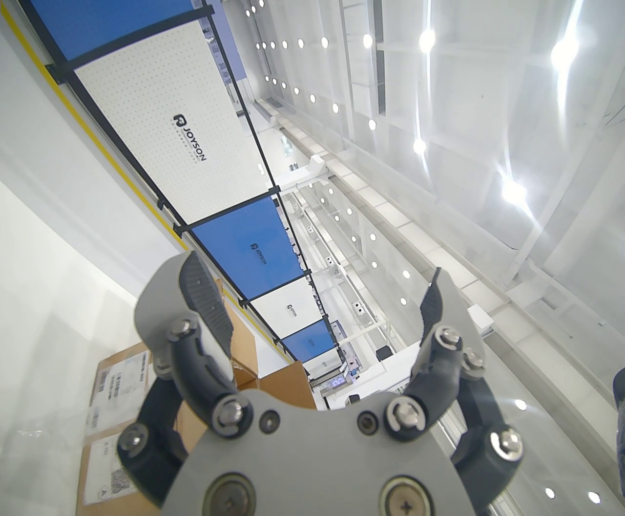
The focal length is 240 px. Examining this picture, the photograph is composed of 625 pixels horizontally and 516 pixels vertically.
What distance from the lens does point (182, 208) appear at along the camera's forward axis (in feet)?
7.639

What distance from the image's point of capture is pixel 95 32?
4.436 ft

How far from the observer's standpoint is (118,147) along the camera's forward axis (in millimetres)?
1815

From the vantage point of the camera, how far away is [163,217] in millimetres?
2216

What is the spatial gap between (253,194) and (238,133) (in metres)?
0.606

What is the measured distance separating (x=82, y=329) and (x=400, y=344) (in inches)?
256.02

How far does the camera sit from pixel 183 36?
154.5 cm

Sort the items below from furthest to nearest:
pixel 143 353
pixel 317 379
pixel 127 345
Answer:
pixel 317 379
pixel 127 345
pixel 143 353

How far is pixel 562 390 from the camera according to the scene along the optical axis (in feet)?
12.573

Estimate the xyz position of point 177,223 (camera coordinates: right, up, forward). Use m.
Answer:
(-1.513, 0.376, 2.465)

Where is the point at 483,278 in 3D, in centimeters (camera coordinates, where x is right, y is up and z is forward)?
(419.2, -50.9, 581.5)

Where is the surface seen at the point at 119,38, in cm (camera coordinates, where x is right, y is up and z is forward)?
(-136.7, 150.8, 142.3)

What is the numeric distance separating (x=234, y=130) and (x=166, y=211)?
1.094m

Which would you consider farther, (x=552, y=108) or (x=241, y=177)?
(x=552, y=108)

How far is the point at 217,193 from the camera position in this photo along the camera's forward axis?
7.699ft

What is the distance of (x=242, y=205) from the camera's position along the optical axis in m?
2.523

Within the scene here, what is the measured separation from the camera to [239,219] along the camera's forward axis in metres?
2.613

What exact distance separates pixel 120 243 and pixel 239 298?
79.49 inches

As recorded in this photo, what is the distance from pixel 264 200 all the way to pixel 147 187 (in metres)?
1.120

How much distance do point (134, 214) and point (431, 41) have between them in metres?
5.660

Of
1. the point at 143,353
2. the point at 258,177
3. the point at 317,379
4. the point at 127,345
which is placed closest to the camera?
the point at 143,353

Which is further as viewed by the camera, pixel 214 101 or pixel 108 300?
pixel 214 101

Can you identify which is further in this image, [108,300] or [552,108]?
[552,108]
